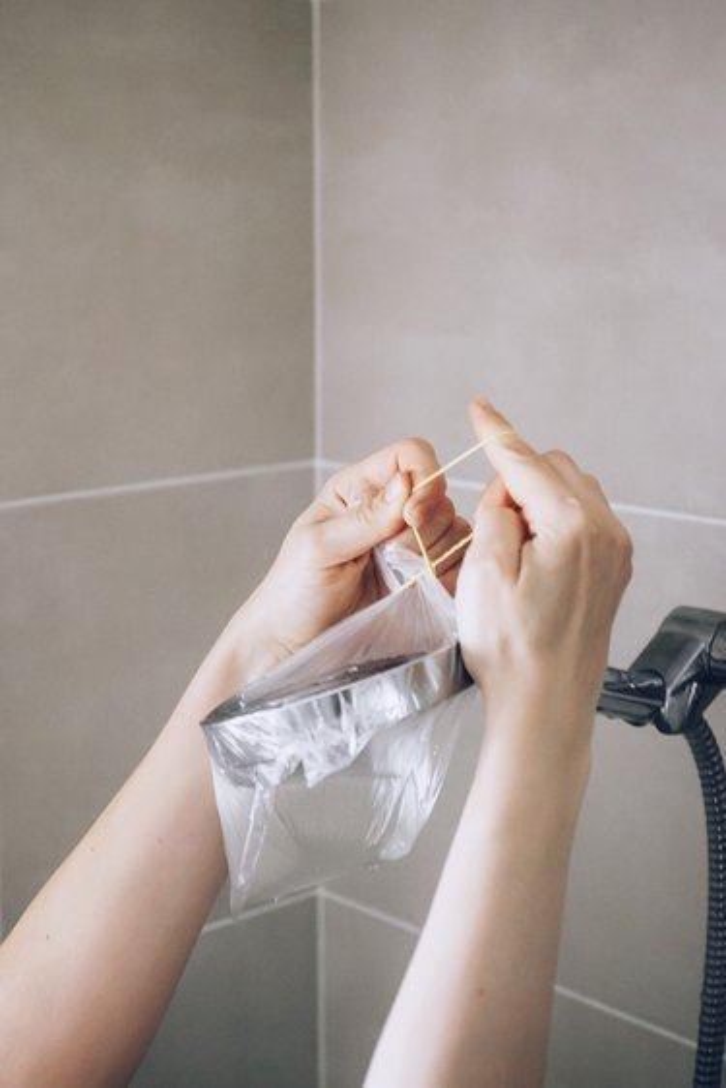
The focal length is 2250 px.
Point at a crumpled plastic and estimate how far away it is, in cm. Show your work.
Location: (339, 742)
Opposite edges: (231, 908), (440, 587)
Size in the image = √((440 - 231)² + (908 - 587)²) = 383 px
Actual size ≈ 23.0 cm
Distance = focal length · actual size / size in the image = 2250 · 23.0 / 383 = 135.1 cm
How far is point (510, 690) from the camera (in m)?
1.272
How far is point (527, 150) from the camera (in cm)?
164.6
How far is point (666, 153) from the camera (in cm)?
155.5
